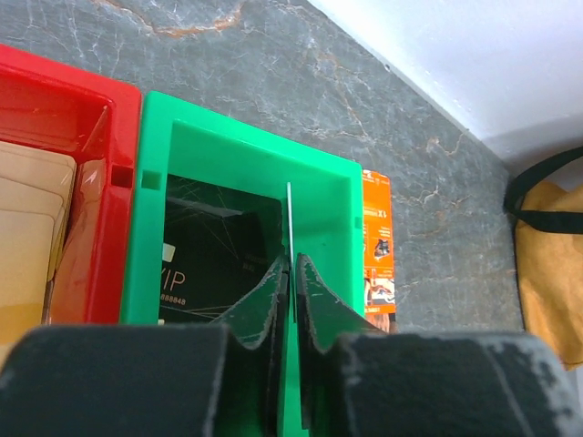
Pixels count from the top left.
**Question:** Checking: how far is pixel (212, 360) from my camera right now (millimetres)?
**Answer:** 36

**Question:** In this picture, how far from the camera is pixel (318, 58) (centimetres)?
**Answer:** 31.7

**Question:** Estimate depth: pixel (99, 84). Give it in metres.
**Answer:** 0.123

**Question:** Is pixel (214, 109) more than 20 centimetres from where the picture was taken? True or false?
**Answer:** true

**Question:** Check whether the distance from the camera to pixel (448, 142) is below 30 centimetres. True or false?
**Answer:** false

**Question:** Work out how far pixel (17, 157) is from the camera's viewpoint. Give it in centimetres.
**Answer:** 15.5

